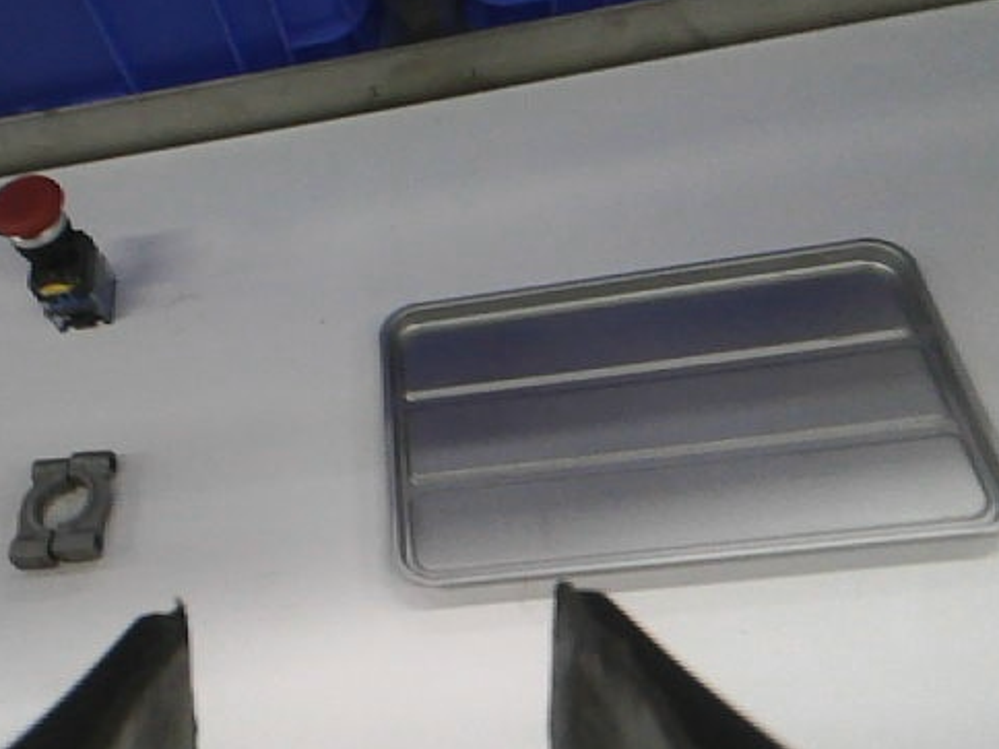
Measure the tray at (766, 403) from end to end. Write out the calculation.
Real span: about 23.1 cm
Opposite edges: (390, 442), (967, 382)
Span in pixels = sqrt((967 - 390)^2 + (442 - 382)^2) = 580 px
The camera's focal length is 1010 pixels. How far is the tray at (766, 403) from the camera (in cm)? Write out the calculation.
Distance from the camera = focal length * real span / span in pixels = 1010 * 23.1 / 580 = 40.2 cm
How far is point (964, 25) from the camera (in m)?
0.53
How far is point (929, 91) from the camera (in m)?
0.51
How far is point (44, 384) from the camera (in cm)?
51.4
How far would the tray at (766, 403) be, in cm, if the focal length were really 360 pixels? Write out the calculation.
Distance from the camera = focal length * real span / span in pixels = 360 * 23.1 / 580 = 14.3 cm
